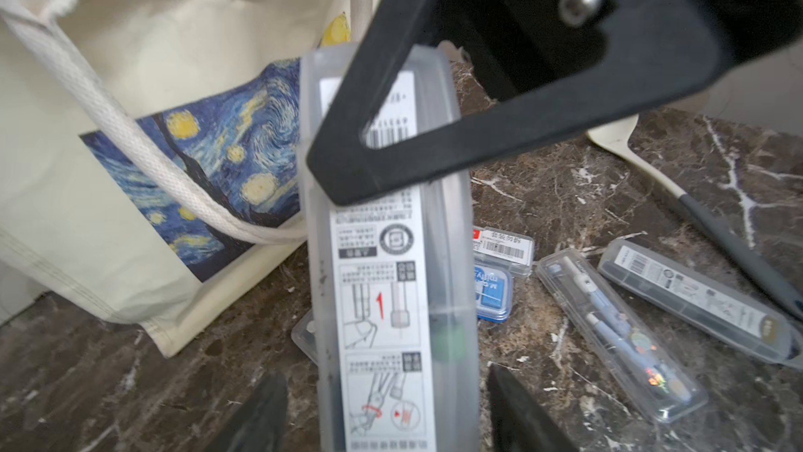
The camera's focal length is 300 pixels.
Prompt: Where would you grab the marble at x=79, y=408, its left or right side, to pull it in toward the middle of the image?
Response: right

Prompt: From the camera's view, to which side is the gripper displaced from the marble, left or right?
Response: right

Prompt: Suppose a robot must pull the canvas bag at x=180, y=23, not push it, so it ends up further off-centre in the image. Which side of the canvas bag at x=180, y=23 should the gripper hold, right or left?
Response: left

